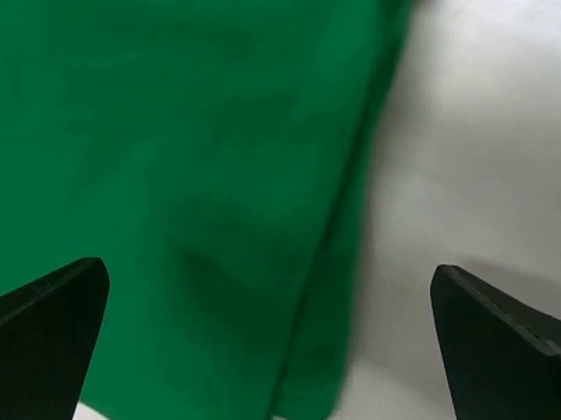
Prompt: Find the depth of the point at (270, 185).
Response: about 192 mm

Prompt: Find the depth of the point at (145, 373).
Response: about 242 mm

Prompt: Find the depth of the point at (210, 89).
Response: about 194 mm

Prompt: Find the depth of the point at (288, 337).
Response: about 202 mm

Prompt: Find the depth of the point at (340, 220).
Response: about 184 mm

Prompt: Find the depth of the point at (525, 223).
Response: about 164 mm

